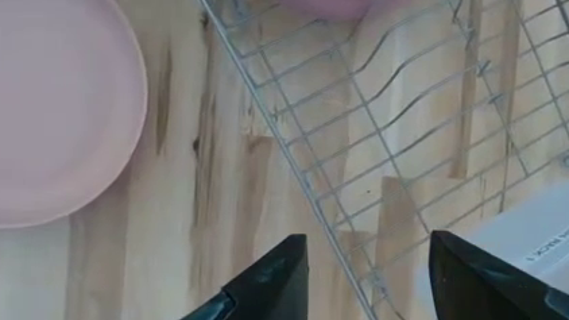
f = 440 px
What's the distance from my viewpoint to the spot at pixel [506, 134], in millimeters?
About 417 mm
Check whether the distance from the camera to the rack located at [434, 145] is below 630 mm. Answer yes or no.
Yes
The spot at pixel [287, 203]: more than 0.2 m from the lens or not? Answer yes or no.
Yes
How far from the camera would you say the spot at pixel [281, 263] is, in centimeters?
About 8.5 cm
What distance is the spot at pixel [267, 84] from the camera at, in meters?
About 0.388 m
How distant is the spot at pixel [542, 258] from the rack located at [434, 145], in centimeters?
About 16.0 cm
